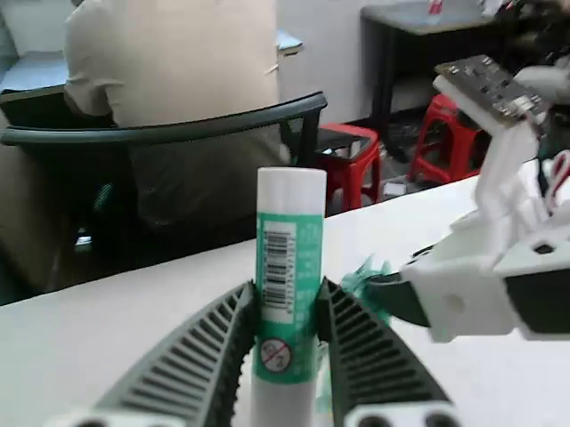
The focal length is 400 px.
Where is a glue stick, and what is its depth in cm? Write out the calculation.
Position in the image: (289, 191)
Edges: (260, 296), (316, 298)
Apparent span = √((316 − 260)² + (298 − 296)²) = 56 px
True span ≈ 1.8 cm
Depth = focal length × true span / apparent span = 400 × 1.8 / 56 = 12.9 cm
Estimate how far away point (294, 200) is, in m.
0.12
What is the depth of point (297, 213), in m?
0.12
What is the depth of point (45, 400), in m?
0.46
